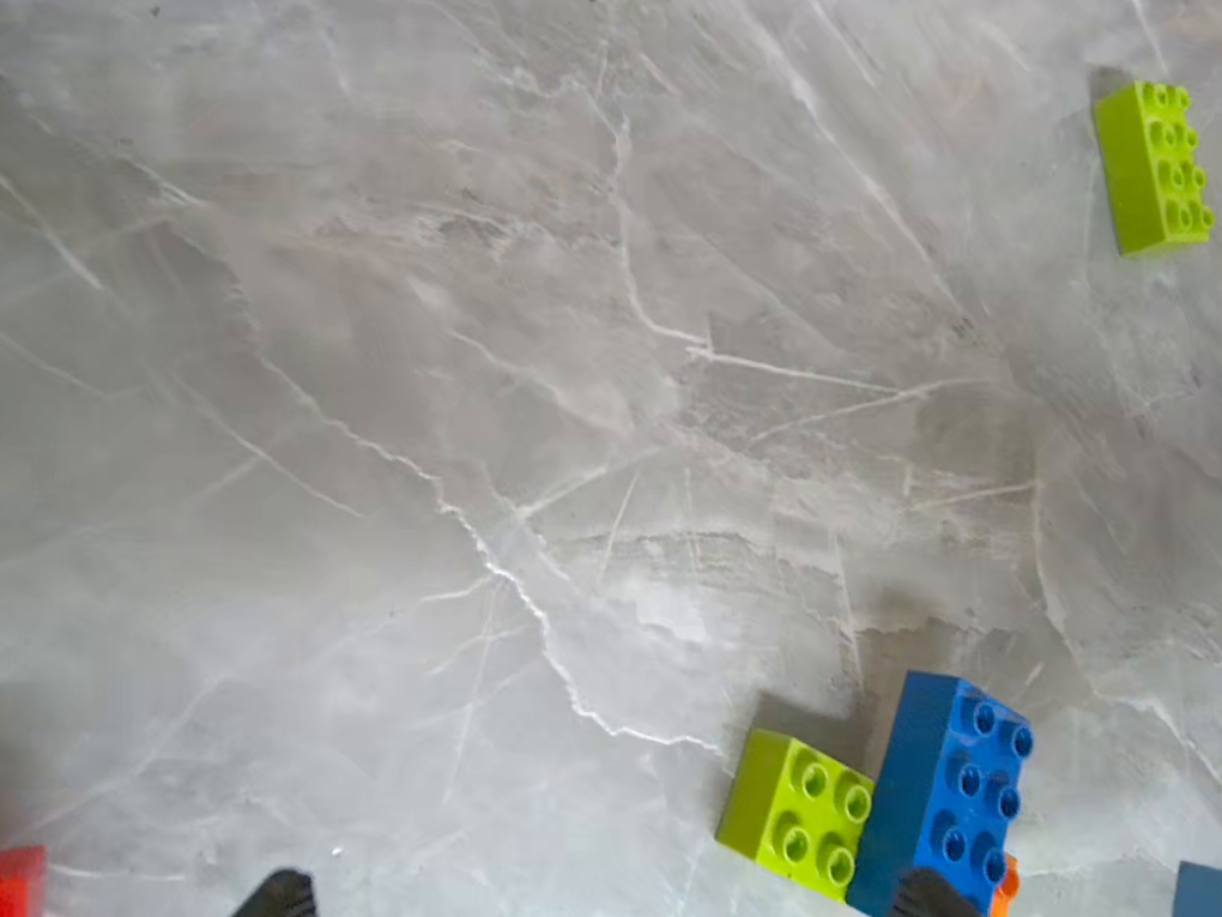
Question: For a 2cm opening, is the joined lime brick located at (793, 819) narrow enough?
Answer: no

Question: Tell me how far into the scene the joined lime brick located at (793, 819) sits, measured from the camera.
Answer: 21.7cm

